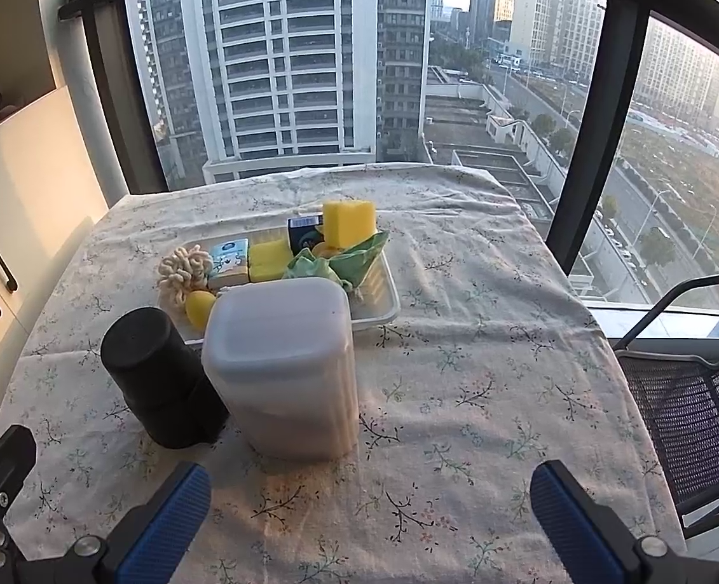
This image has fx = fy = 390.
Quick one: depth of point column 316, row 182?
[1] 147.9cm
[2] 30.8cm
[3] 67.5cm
3
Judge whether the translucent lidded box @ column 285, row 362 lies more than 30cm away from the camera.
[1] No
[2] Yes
1
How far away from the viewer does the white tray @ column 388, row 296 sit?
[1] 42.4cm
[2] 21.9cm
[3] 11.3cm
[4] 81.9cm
1
